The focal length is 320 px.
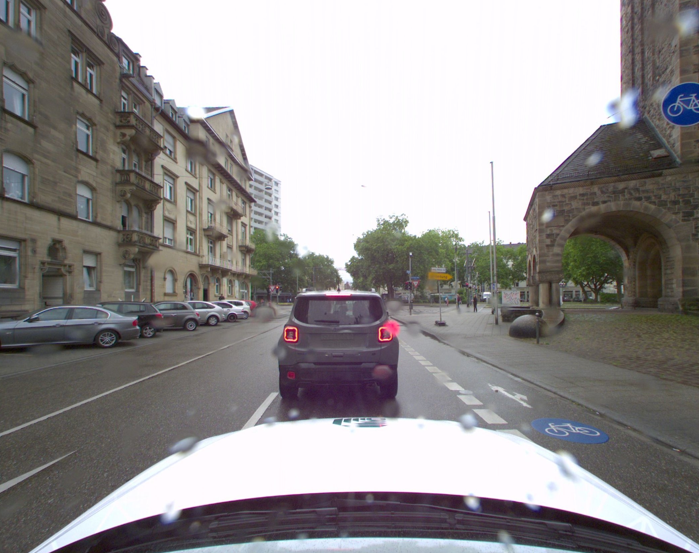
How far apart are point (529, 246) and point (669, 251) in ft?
22.3

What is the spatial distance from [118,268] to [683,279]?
29421 millimetres

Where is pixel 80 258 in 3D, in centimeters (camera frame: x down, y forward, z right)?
(-91, 1752, -1427)

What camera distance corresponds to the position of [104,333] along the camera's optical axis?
10.9m

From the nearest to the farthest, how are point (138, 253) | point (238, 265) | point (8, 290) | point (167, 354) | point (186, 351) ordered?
point (167, 354) < point (186, 351) < point (8, 290) < point (138, 253) < point (238, 265)

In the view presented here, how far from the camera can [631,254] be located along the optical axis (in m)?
19.2

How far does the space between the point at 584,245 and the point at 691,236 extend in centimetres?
5095

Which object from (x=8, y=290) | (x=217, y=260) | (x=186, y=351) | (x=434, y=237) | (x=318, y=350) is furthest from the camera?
(x=434, y=237)

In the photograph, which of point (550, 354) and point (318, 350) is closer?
point (318, 350)

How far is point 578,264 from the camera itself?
57.6m

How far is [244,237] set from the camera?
148 ft

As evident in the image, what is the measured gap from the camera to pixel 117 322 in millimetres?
11133

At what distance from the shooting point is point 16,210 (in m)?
14.3

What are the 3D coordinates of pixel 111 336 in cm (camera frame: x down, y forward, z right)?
(204, 1109, -812)

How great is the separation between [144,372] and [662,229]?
2088 centimetres

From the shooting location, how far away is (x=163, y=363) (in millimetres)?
8209

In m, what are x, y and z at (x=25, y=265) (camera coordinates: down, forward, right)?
(-0.42, 14.58, -14.30)

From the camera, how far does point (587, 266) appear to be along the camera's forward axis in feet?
187

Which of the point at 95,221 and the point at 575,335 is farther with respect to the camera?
the point at 95,221

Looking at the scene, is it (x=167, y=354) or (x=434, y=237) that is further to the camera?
(x=434, y=237)

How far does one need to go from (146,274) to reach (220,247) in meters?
13.6

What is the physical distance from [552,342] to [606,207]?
949 centimetres

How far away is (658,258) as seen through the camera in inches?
687
